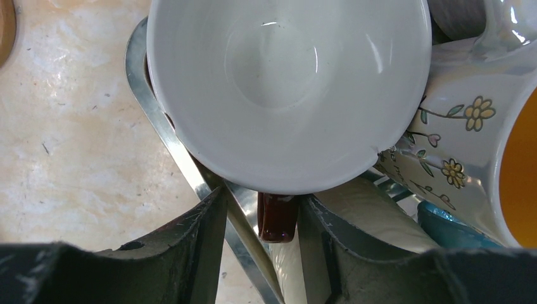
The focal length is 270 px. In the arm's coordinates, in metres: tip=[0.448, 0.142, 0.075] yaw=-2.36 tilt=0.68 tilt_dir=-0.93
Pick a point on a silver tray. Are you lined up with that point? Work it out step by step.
Silver tray: pixel (183, 158)
Where the gripper would land if lowered vertically: (261, 191)
Gap right in the picture ≈ -0.050 m
Gap up in the picture ≈ 0.008 m
Picture right, in the arm's axes = (cos(yaw), sin(yaw)) = (cos(-2.36), sin(-2.36)) = (-0.710, -0.704)
Picture up, in the arm's axes = (-sin(yaw), cos(yaw)) = (0.704, -0.710)
Move = gap right × picture right + gap up × picture up = -0.050 × (-0.710, -0.704) + 0.008 × (0.704, -0.710) = (0.041, 0.030) m
Goal = tip + move = (0.448, 0.142) + (0.041, 0.030) = (0.489, 0.172) m
Length of the move = √(0.041² + 0.030²) = 0.051 m
Lined up (within 0.02 m)? 0.051 ≥ 0.02, so no
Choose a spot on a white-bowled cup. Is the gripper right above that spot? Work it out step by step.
White-bowled cup: pixel (285, 82)
Where the gripper would land if lowered vertically: (261, 191)
Gap right in the picture ≈ 0.014 m
Gap up in the picture ≈ 0.058 m
Picture right, in the arm's axes = (cos(yaw), sin(yaw)) = (cos(-2.36), sin(-2.36)) = (-0.710, -0.704)
Picture up, in the arm's axes = (-sin(yaw), cos(yaw)) = (0.704, -0.710)
Move = gap right × picture right + gap up × picture up = 0.014 × (-0.710, -0.704) + 0.058 × (0.704, -0.710) = (0.031, -0.051) m
Goal = tip + move = (0.448, 0.142) + (0.031, -0.051) = (0.479, 0.091) m
Length of the move = √(0.031² + (-0.051)²) = 0.060 m
Lined up (within 0.02 m)? 0.060 ≥ 0.02, so no
